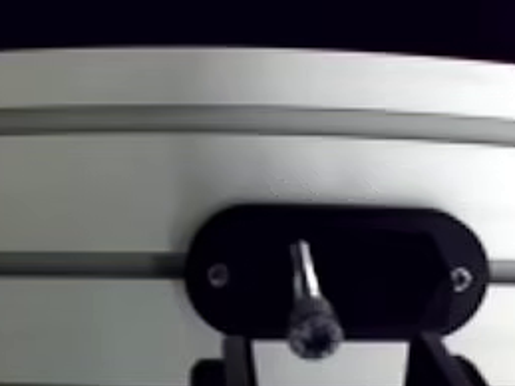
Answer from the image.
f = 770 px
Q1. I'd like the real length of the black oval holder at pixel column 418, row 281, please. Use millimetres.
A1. Approximately 105 mm.

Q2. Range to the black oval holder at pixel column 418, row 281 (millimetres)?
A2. Approximately 249 mm.

